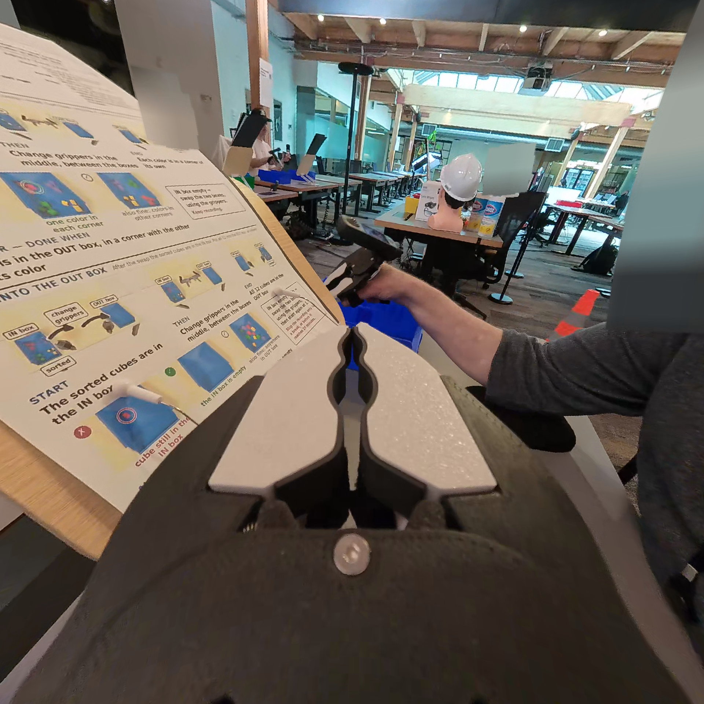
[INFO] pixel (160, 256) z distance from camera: 22.8 centimeters
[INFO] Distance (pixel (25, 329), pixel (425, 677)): 21.7 centimeters
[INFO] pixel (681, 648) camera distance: 28.3 centimeters
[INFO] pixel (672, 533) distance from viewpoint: 32.0 centimeters
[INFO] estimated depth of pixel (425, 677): 3.7 centimeters
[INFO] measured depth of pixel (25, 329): 15.1 centimeters
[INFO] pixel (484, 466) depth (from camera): 6.7 centimeters
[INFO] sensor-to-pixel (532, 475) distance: 6.5 centimeters
